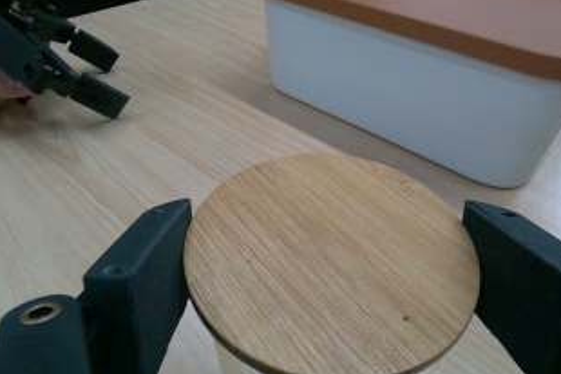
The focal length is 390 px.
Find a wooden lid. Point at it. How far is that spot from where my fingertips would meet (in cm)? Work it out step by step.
Where the fingertips would meet: pixel (321, 232), depth ≈ 11.2 cm
Wooden lid: pixel (332, 261), depth ≈ 7.5 cm
Ahead = object depth - fingertip depth = 7.5 - 11.2 = -3.7 cm
Right of the fingertips ≈ -0.1 cm
Down from the fingertips ≈ 0.3 cm
Distance = √(ahead² + right² + down²) = √((-3.7)² + (-0.1)² + 0.3²) = 3.7 cm
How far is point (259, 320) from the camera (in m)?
0.066
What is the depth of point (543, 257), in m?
0.068
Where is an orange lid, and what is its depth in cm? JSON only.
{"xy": [543, 29], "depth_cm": 24.7}
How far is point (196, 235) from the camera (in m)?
0.081
